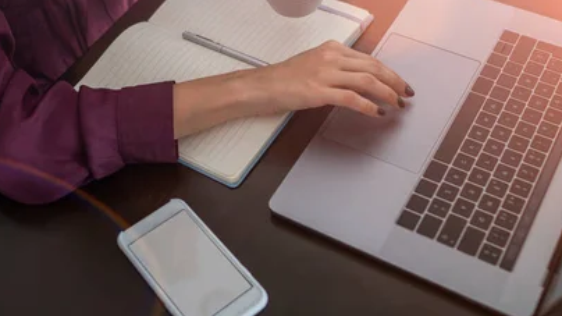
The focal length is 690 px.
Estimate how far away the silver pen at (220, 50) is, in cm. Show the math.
Opposite edges: (181, 33), (265, 66)
Actual span across the line of sight ≈ 10.4 cm
Span in the image = sqrt((265 - 181)^2 + (66 - 33)^2) = 90 px
Depth = focal length * actual span / span in the image = 690 * 10.4 / 90 = 79.7 cm
